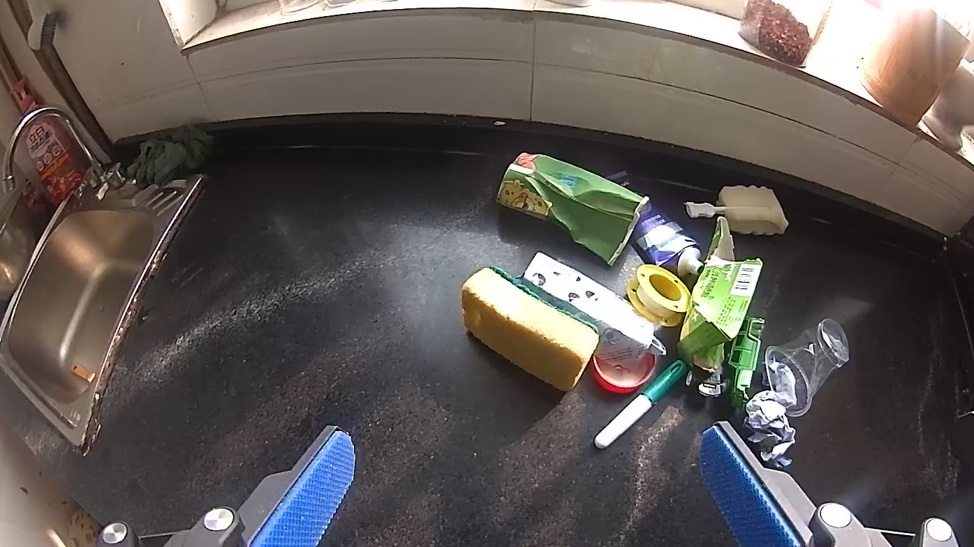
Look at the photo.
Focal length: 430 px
Along the viewing direction, how far away is the marker located at (678, 370)? Reply in plain English.
Answer: From the lens, the marker located at (678, 370) is about 0.334 meters away.
Measure how far the crushed green carton located at (596, 208) and the green cloth located at (170, 155) are from each other. Reply in plain English.
Answer: The actual distance between the crushed green carton located at (596, 208) and the green cloth located at (170, 155) is close to 0.580 meters.
Please tell me how long the crushed green carton located at (596, 208) is. Reply in plain English.
Answer: End to end, the crushed green carton located at (596, 208) spans about 0.125 meters.
How broad is the crushed green carton located at (596, 208)? Reply in plain English.
Answer: The true width of the crushed green carton located at (596, 208) is 0.055 meters.
I want to know how far the crushed green carton located at (596, 208) is from the camera. Reply in plain English.
Answer: The estimated depth of the crushed green carton located at (596, 208) from the camera is 0.369 meters.
